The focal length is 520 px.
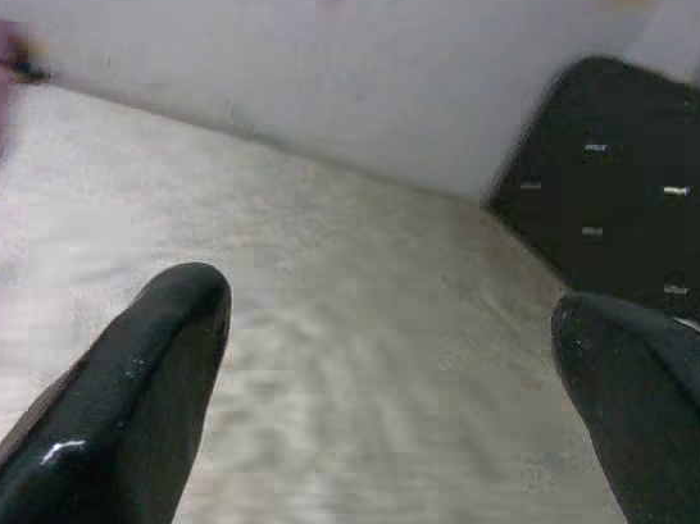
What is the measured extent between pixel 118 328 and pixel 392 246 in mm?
1077

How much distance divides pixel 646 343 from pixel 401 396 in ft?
2.20

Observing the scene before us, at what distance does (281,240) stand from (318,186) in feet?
1.13

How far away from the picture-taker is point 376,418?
0.67m

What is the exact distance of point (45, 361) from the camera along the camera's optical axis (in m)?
0.55

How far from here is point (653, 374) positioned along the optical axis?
7.3 centimetres

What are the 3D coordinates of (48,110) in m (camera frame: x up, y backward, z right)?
(0.301, -1.044, -0.600)

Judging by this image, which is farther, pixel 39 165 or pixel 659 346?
pixel 39 165

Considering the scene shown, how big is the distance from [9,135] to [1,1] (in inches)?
15.00

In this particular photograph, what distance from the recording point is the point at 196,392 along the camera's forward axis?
84 mm

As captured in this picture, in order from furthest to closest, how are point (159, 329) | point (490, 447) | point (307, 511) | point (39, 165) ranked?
point (39, 165) > point (490, 447) > point (307, 511) > point (159, 329)

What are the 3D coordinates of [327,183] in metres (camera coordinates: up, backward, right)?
(0.197, -1.319, -0.056)

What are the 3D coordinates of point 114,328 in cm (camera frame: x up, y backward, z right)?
(-0.9, -7.4, -3.3)

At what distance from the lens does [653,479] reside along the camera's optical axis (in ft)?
0.24

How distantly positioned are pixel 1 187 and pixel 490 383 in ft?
2.65

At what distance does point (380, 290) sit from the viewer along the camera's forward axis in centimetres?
95.1

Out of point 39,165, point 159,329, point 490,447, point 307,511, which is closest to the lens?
point 159,329

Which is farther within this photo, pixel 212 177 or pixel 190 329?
pixel 212 177

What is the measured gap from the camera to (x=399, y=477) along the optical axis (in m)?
0.60

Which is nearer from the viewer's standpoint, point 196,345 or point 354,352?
point 196,345

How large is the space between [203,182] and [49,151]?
267mm

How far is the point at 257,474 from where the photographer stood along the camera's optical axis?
1.740 ft

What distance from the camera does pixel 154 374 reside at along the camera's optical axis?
6.6 cm
